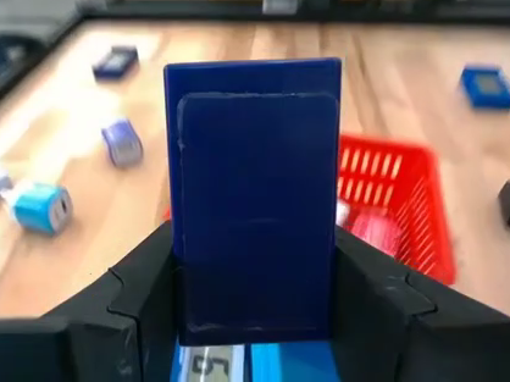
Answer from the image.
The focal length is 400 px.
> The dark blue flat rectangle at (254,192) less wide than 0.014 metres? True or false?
false
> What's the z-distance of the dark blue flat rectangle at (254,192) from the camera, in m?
about 0.081 metres
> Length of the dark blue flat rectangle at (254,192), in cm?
about 6.0 centimetres
